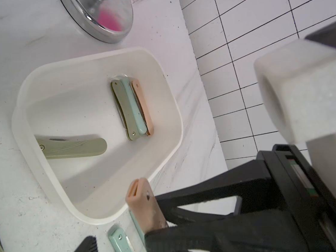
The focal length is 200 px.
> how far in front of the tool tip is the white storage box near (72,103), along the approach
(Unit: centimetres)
20.3
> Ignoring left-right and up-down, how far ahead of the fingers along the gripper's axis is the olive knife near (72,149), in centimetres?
15.9
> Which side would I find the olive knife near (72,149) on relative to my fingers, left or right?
left
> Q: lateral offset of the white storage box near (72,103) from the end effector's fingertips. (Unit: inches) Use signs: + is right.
-4.0
